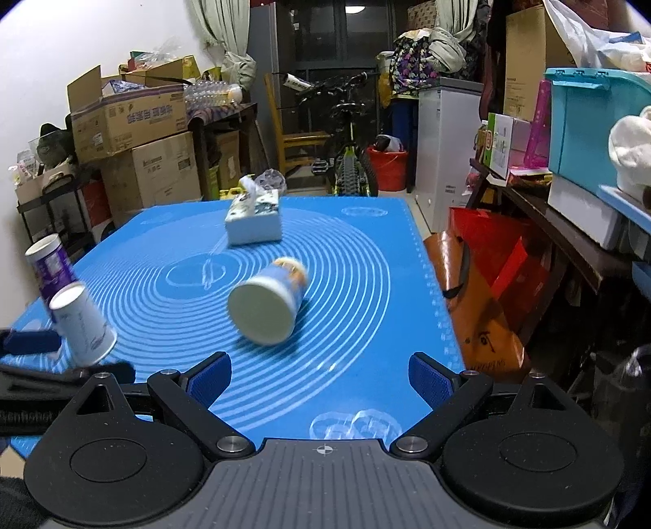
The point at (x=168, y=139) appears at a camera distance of 1.04 m.
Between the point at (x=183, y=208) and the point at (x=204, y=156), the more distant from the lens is the point at (x=204, y=156).
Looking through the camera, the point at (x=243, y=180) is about 0.48 m away.
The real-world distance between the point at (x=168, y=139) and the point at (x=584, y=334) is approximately 1.54 m.
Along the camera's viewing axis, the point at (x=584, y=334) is 0.50 m out.
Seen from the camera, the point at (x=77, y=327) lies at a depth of 0.24 m.
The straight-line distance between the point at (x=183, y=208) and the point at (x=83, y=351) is 0.51 m.
